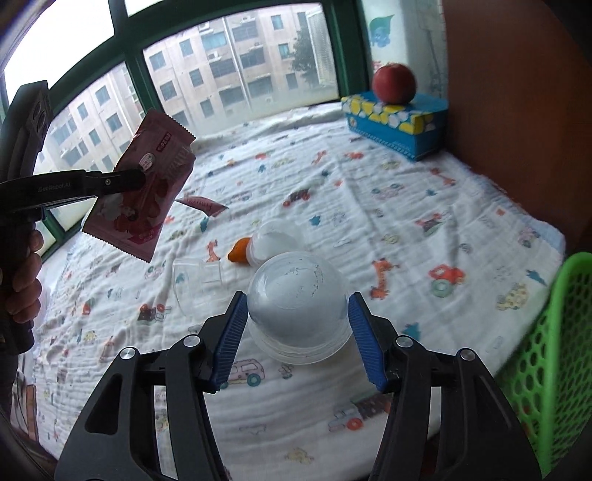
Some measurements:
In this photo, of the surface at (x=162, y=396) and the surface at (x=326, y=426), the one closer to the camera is the surface at (x=326, y=426).
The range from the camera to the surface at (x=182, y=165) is 18.5 centimetres.
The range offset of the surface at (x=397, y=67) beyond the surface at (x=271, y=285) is 18.5 centimetres.
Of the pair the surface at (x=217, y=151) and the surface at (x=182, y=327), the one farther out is the surface at (x=217, y=151).
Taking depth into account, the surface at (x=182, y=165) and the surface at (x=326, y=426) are 25.2 centimetres apart.
